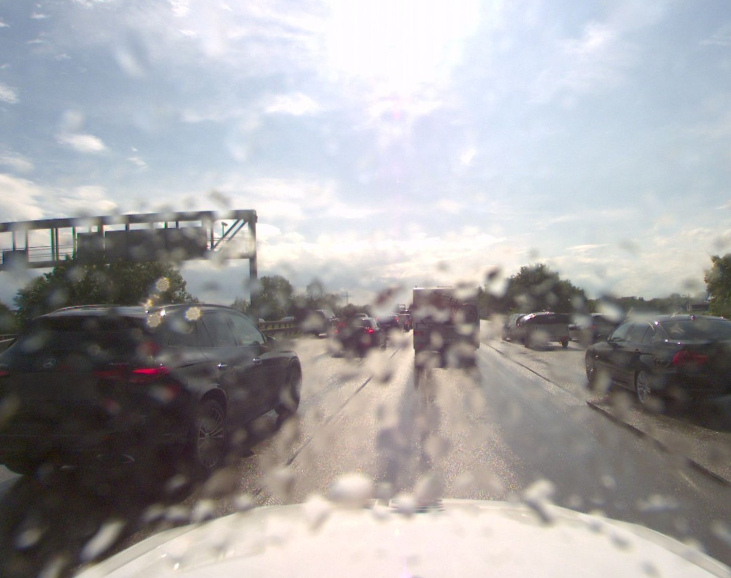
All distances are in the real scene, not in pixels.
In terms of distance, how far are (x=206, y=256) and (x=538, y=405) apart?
2682 centimetres

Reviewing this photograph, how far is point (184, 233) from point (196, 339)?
29.7 meters

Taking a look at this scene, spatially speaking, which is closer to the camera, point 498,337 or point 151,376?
point 151,376

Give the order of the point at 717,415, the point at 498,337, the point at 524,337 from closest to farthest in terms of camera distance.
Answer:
the point at 717,415 → the point at 524,337 → the point at 498,337

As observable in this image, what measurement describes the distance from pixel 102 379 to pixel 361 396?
229 inches

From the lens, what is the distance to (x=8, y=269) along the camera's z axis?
33260 millimetres

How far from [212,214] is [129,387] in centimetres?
2912

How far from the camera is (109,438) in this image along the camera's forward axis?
3.68 meters

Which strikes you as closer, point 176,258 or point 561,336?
point 561,336

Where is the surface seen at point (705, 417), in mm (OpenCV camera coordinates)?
(4680, 1739, 6526)

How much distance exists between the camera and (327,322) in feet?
108

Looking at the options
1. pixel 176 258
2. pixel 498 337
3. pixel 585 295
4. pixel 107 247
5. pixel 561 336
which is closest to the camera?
pixel 561 336

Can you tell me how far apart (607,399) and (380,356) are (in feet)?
33.6

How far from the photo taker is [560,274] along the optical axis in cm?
7589

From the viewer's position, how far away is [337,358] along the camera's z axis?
17.6 metres

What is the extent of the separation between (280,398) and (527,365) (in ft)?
29.4

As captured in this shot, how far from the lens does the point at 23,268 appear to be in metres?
33.0

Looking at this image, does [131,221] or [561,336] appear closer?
[561,336]

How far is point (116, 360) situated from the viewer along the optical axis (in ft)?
12.9

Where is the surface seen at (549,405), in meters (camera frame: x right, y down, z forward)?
(2.99, 1.87, 7.87)

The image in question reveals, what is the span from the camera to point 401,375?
12.2 meters

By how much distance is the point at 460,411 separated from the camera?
24.8ft

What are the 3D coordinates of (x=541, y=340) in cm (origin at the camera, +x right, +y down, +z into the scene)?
(710, 205, 1954)
